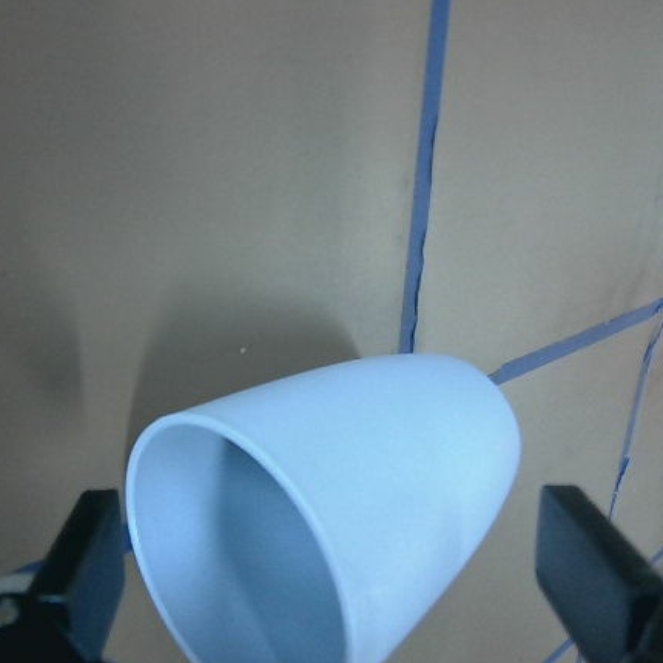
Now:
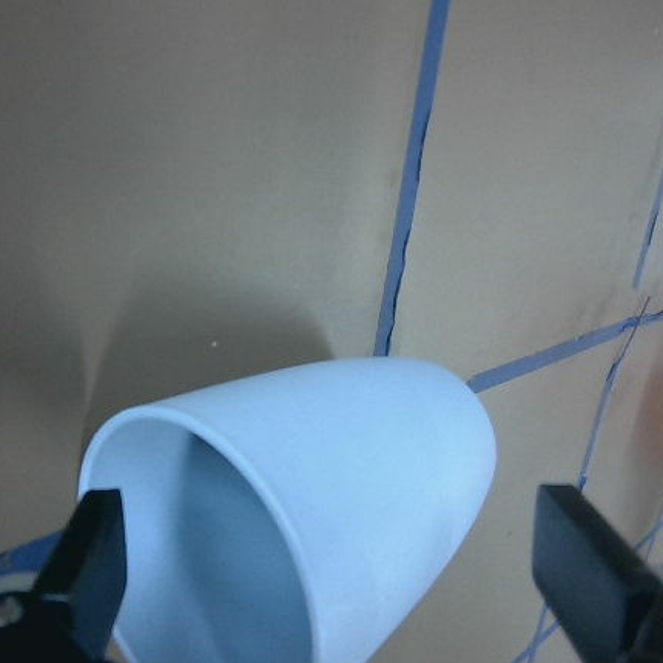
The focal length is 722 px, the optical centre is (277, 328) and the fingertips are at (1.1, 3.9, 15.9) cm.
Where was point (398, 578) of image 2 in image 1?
[424, 565]
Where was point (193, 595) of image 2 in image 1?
[232, 589]
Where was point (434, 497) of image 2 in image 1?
[455, 488]
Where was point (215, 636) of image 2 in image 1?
[260, 622]
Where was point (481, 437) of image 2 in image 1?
[504, 428]
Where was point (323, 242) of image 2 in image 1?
[340, 248]
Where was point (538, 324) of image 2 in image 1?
[566, 310]
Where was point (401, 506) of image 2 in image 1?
[422, 497]
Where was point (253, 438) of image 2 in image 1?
[279, 440]
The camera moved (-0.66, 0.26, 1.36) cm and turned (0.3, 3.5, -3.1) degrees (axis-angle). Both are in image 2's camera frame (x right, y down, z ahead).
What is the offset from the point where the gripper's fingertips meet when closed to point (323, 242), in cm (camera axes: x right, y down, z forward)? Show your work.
Match in image 1: (340, 248)
Lens distortion: small
Without the rotation = (340, 248) rotated by (-0.3, -3.5, 3.1) degrees = (300, 254)
Disparity in x = 300 - 323 = -23 px
Pixels from centre = 300 - 277 = 23 px
Depth = (focal length * move right - pixels from centre * move ahead) / disparity = (722 * (-0.66) - 23 * 1.36) / (-23) = (-476.52 - 31.28) / (-23) = -507.8 / (-23) = 22.1 cm
Right of the camera = (x - centre x) * depth / focal length = (323 - 277) * 22.1 / 722 = 1.4 cm
Down from the camera = (y - centre y) * depth / focal length = (242 - 328) * 22.1 / 722 = -2.6 cm
From the fingertips = (right, down, depth) - fingertips = (1.4, -2.6, 22.1) - (1.1, 3.9, 15.9) = (0.3, -6.5, 6.2) cm
Is that point where the fingertips would close? no
